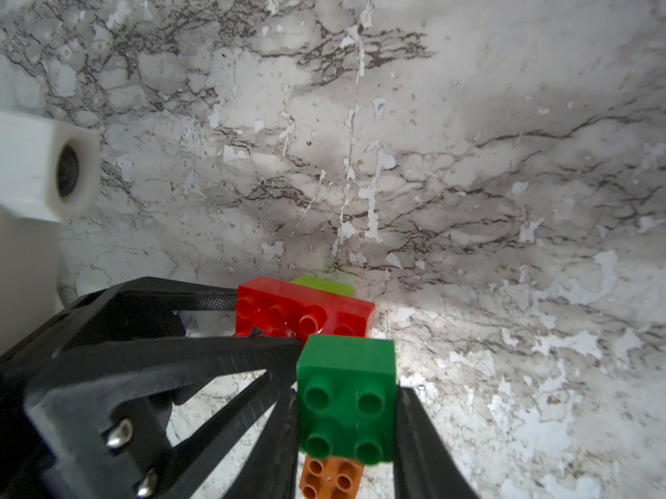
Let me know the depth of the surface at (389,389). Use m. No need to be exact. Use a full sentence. From the viewpoint of this photo, the surface at (389,389) is 0.08 m away.
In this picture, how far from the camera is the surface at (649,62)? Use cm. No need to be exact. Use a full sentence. The surface at (649,62) sits 11 cm from the camera.
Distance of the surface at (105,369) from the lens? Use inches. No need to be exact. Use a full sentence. From where the picture was taken, the surface at (105,369) is about 3 in away.
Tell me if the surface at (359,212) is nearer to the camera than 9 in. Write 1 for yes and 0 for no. 1
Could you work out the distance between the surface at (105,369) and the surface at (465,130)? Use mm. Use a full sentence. Between the surface at (105,369) and the surface at (465,130), the distance is 163 mm.
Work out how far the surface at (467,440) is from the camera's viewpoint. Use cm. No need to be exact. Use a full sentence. Seen from the camera, the surface at (467,440) lies at a depth of 14 cm.
